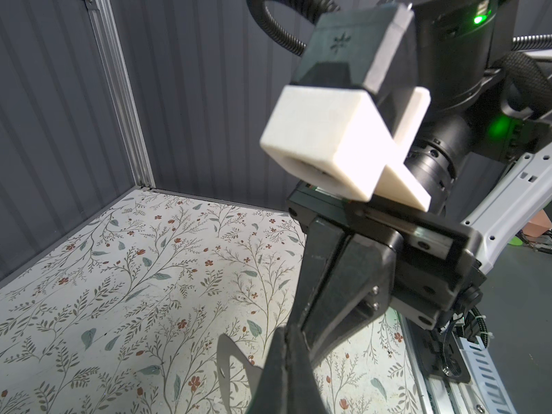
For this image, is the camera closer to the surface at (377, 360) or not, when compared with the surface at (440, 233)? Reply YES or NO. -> NO.
